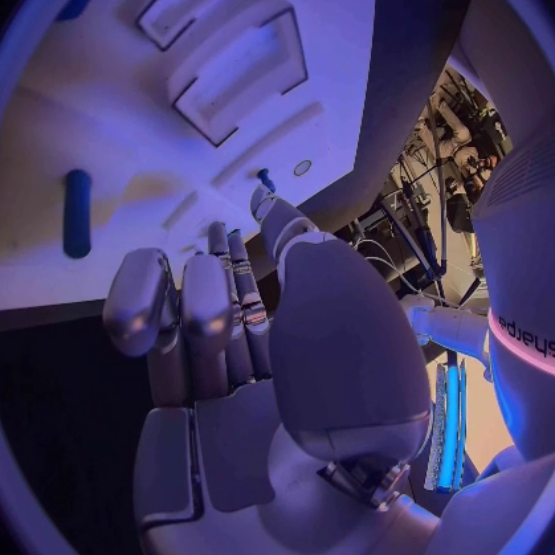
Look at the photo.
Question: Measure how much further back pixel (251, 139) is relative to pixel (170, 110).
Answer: 5.1 centimetres behind.

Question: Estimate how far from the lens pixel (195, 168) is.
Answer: 12.5 centimetres, roughly.

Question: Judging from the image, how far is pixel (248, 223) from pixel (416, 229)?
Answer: Roughly 78.9 centimetres in a straight line.

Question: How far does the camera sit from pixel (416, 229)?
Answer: The camera is 64.4 centimetres from pixel (416, 229).

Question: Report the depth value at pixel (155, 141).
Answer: Somewhere near 8.5 centimetres.

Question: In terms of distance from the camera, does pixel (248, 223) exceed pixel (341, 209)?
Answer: No.

